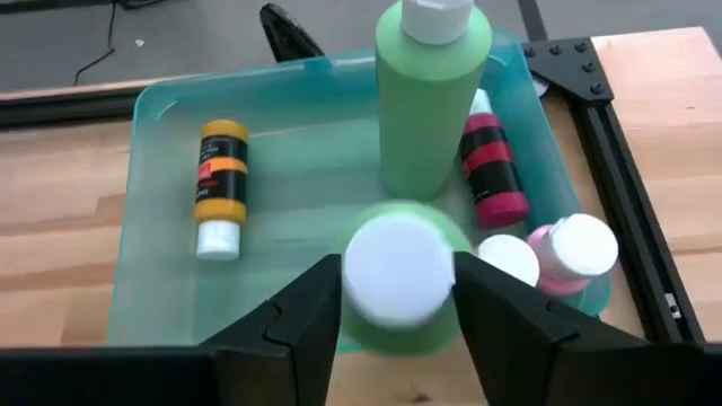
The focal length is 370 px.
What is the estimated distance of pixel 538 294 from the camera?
0.076m

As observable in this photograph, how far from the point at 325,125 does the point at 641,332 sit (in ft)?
0.875

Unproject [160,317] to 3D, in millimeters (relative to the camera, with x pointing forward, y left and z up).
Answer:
(246, 141, -77)

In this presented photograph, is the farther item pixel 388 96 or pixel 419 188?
pixel 419 188

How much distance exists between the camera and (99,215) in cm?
28.5

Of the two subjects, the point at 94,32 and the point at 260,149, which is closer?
the point at 260,149

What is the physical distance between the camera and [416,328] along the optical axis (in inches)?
3.74

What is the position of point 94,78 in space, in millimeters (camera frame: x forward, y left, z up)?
(1458, 1106, 503)

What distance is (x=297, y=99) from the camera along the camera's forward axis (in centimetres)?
29.4

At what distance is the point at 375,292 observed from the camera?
9.4cm

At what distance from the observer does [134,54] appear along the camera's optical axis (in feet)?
4.899

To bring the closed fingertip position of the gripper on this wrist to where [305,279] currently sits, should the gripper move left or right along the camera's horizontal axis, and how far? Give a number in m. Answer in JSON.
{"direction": "left", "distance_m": 0.025}

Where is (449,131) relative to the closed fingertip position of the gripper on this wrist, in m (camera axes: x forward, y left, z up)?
(0.084, -0.032, 0.056)

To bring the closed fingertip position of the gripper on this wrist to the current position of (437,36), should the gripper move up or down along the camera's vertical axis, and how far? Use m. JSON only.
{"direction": "up", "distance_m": 0.086}

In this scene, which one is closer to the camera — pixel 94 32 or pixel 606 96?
pixel 606 96

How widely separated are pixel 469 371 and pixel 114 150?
0.326m

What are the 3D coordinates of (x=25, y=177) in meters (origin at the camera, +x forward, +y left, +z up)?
(0.301, 0.286, 0.021)

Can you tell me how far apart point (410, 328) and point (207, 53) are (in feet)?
5.436

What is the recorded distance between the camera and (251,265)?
264 millimetres

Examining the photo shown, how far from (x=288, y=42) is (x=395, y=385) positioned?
272 millimetres

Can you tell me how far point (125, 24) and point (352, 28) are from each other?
98.9cm

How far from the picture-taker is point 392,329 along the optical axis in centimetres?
9.5

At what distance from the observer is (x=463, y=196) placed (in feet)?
0.896

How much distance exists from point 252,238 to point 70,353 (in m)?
0.244

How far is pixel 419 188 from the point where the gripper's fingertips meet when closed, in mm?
151

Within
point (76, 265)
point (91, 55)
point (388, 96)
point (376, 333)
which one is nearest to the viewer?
point (376, 333)

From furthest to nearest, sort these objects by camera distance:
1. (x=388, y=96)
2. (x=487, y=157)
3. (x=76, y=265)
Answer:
(x=76, y=265) > (x=487, y=157) > (x=388, y=96)
